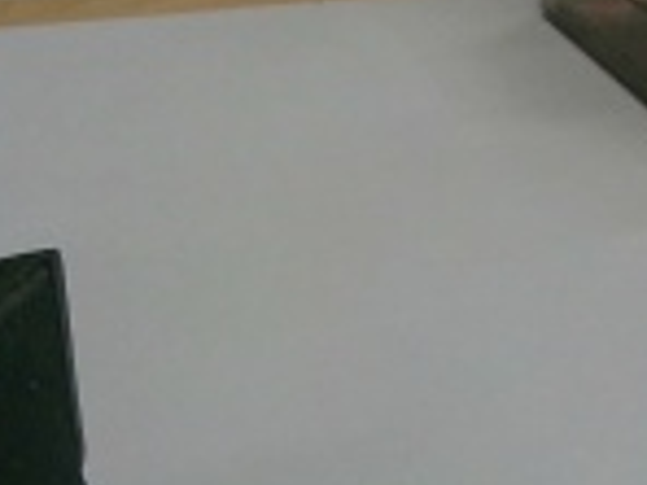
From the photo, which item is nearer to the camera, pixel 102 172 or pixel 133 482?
pixel 133 482

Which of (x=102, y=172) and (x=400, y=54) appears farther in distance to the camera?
(x=400, y=54)

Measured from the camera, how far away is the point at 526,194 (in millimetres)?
313

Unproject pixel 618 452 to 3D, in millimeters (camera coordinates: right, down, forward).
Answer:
(71, 50, 220)

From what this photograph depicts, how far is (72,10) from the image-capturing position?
49.6cm

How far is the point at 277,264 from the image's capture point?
288 mm

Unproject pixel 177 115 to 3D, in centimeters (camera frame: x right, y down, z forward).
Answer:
(-5.3, -4.7, 36.5)

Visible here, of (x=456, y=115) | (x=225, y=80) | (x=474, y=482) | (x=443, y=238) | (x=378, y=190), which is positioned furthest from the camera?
(x=225, y=80)

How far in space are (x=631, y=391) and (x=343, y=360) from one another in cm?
7.6

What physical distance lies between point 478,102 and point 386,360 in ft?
0.489

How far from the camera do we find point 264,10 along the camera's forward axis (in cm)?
44.3

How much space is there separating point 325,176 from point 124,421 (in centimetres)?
12.1

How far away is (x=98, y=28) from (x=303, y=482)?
27.6cm

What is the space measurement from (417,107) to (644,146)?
87 mm

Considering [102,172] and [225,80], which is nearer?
[102,172]

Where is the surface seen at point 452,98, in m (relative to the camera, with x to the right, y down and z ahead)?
(0.051, -0.056, 0.368)

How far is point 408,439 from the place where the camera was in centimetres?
22.8

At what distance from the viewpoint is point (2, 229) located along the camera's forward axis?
0.310 meters

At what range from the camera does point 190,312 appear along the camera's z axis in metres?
0.272

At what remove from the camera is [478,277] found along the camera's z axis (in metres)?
0.278

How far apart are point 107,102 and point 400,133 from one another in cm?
11.4

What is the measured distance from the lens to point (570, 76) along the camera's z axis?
38.0cm

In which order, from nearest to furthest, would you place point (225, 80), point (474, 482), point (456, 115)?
1. point (474, 482)
2. point (456, 115)
3. point (225, 80)
